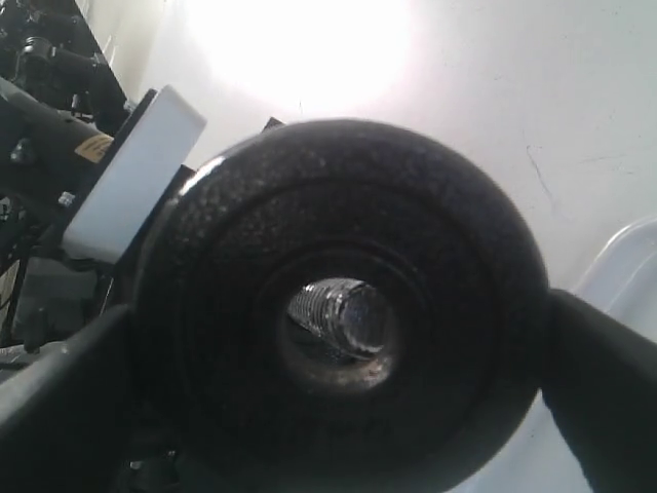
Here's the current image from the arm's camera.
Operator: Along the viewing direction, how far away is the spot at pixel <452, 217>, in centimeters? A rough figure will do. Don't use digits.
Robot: Nine centimetres.
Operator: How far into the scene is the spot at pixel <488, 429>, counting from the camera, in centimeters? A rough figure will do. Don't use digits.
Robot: Ten centimetres.
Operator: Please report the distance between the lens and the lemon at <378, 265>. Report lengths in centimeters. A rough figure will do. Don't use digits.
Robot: Not visible.
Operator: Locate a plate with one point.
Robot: <339, 205>
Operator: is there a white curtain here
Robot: No.
